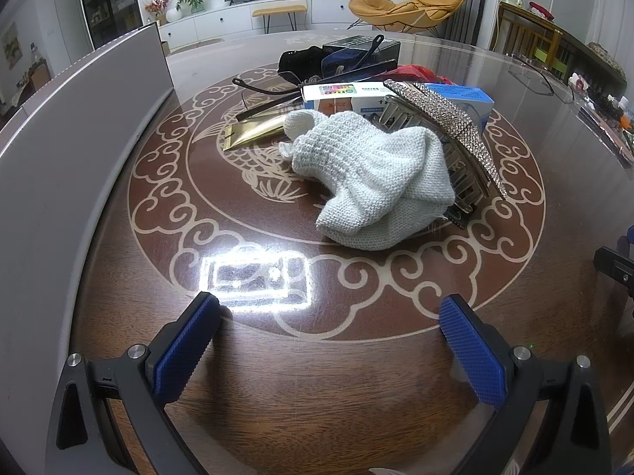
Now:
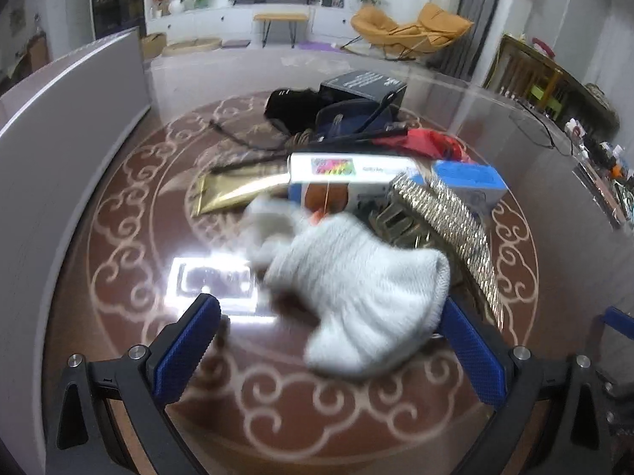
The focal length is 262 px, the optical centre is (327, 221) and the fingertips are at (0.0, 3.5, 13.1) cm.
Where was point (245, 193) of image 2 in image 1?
[268, 127]
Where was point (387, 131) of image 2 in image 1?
[380, 66]
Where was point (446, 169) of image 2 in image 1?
[435, 87]
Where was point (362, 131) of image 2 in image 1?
[360, 67]
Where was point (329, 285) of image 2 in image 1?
[336, 160]
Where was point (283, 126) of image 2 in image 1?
[294, 75]
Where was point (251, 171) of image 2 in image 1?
[272, 112]
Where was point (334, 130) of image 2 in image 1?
[338, 73]
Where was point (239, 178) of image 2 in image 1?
[262, 119]
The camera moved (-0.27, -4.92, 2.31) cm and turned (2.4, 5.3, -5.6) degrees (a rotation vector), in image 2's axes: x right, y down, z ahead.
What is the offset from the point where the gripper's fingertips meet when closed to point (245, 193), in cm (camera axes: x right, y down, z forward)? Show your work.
In image 1: (268, 127)
Lens distortion: too large to triangulate
Estimated depth: about 15.8 cm
Right of the camera: about -5.2 cm
Down from the camera: about -1.8 cm
Offset = (right, down, depth) - fingertips = (-5.2, -1.8, 15.8) - (0.0, 3.5, 13.1) = (-5.2, -5.3, 2.7) cm
Between the fingers? no
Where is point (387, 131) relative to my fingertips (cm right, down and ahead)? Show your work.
In image 1: (380, 66)
Lens distortion: too large to triangulate
Estimated depth: about 15.0 cm
Right of the camera: about 3.6 cm
Down from the camera: about -5.5 cm
Offset = (right, down, depth) - fingertips = (3.6, -5.5, 15.0) - (0.0, 3.5, 13.1) = (3.6, -9.0, 1.9) cm
Between the fingers? no
